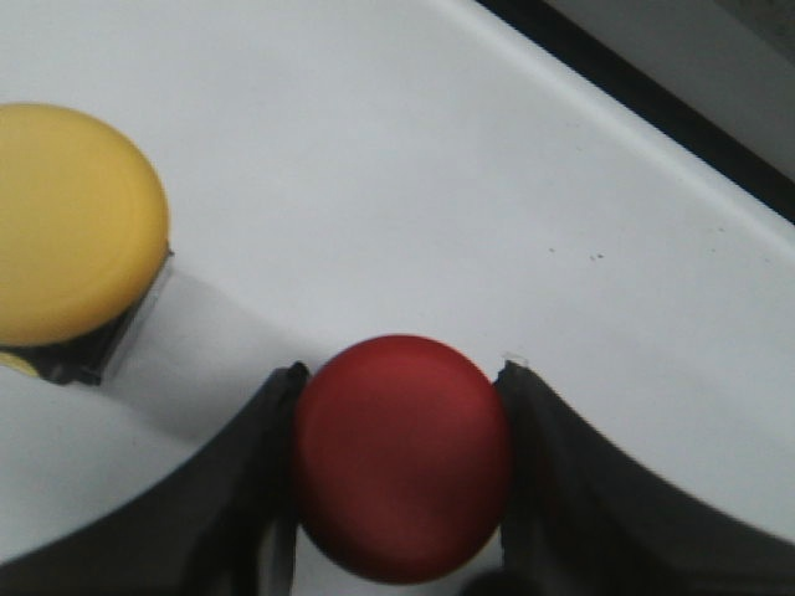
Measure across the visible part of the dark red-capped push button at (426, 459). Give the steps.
Actual size ≈ 3.5 cm
Edge pixels: (295, 459), (511, 459)
Size in the image = 511 − 295 = 216 px
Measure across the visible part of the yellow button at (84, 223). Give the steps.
Actual size ≈ 3.5 cm
Edge pixels: (84, 114), (84, 332)
Size in the image = 332 − 114 = 218 px
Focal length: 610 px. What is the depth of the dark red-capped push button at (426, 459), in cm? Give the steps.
Distance = focal length × actual size / size in the image = 610 × 3.5 / 216 = 9.9 cm
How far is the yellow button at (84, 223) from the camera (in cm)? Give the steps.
Distance = focal length × actual size / size in the image = 610 × 3.5 / 218 = 9.8 cm
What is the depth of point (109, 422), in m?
0.16
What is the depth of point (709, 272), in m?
0.24
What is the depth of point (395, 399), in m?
0.10
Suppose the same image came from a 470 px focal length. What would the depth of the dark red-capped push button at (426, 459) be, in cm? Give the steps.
Distance = focal length × actual size / size in the image = 470 × 3.5 / 216 = 7.6 cm
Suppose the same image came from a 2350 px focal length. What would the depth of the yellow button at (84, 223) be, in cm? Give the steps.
Distance = focal length × actual size / size in the image = 2350 × 3.5 / 218 = 37.7 cm
